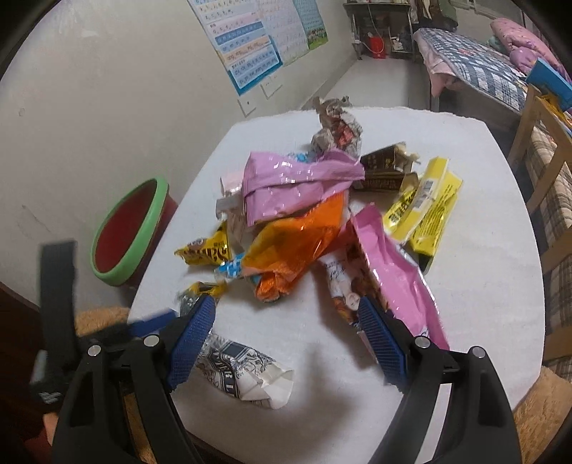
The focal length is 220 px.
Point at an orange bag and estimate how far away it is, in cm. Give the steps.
Position in the image: (300, 242)
Edges: (273, 221), (317, 258)
Apparent span = sqrt((317 - 273)^2 + (258 - 221)^2) = 57 px
Actual span: about 4.4 cm
Depth = focal length * actual span / apparent span = 220 * 4.4 / 57 = 17.0 cm
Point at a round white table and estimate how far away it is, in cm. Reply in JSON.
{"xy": [465, 250], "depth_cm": 17.0}
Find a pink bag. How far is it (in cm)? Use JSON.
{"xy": [296, 178], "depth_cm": 17.7}
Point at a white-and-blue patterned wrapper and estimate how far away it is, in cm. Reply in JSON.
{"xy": [231, 268], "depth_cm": 19.9}
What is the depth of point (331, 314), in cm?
18.8
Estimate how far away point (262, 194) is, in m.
0.18
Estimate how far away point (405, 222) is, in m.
0.17
